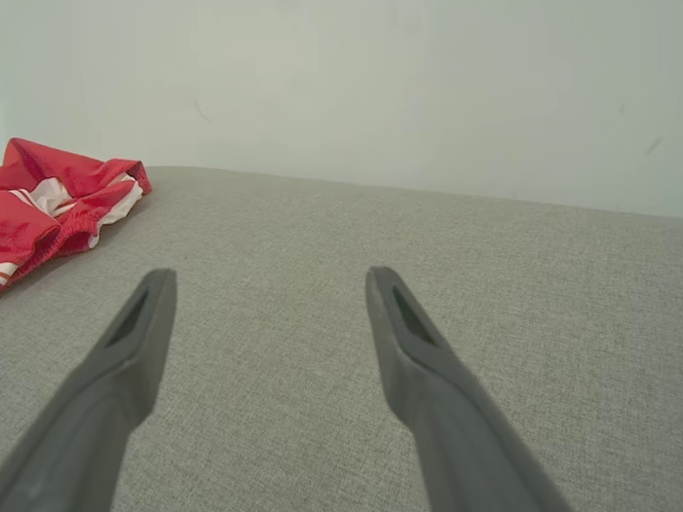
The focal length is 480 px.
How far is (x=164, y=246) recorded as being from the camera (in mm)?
358

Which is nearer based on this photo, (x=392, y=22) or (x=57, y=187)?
(x=57, y=187)

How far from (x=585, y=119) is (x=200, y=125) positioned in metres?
0.494

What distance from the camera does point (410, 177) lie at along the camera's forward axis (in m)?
0.591

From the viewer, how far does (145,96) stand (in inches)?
27.80

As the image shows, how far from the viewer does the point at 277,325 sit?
0.270m

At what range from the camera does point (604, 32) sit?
43.8 centimetres

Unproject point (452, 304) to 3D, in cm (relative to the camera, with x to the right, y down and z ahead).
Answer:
(6.1, 2.6, 27.4)

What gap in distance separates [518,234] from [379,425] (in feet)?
0.613

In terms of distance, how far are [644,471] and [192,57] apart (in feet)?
2.133

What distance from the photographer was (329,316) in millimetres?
272

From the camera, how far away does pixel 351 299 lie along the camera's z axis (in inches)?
11.20

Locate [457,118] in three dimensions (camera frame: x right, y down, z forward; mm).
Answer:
(125, -150, 531)

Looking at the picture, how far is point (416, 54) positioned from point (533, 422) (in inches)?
16.33

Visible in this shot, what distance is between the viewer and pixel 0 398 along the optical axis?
25.2cm

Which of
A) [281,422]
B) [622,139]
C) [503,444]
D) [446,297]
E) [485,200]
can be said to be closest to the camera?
[503,444]

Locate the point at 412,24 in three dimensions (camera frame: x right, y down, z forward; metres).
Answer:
(0.074, -0.242, 0.498)

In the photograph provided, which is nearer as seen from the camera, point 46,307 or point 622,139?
point 46,307

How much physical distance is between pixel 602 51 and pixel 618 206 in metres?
0.156

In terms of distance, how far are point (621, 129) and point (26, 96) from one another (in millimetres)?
948

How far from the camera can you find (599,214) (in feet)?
1.208

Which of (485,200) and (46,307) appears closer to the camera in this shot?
(46,307)

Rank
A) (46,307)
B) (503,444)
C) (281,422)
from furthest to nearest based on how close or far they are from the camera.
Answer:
(46,307) → (281,422) → (503,444)
